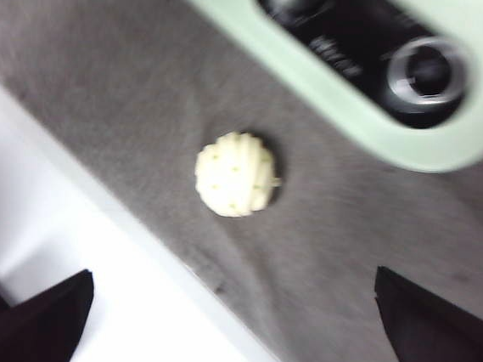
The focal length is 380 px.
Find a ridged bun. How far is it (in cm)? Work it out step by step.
Location: (236, 174)
Opposite edges: (197, 192), (274, 158)
Span in the image = sqrt((274 - 197)^2 + (192 - 158)^2) = 84 px
Actual span ≈ 5.6 cm
Distance from the camera = focal length * actual span / span in the image = 380 * 5.6 / 84 = 25.3 cm
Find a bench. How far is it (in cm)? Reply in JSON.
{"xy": [109, 98], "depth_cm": 29.5}
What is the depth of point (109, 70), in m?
0.295
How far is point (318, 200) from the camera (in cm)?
26.5
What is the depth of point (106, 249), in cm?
29.6
